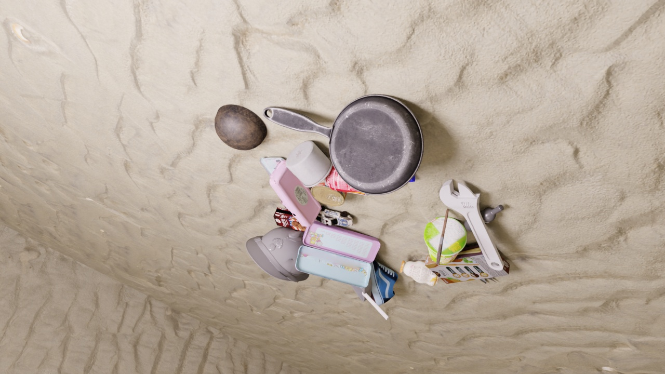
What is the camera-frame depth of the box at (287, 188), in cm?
119.7
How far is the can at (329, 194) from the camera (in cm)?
115.7
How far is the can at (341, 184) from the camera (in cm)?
106.5
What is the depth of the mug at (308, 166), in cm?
106.7
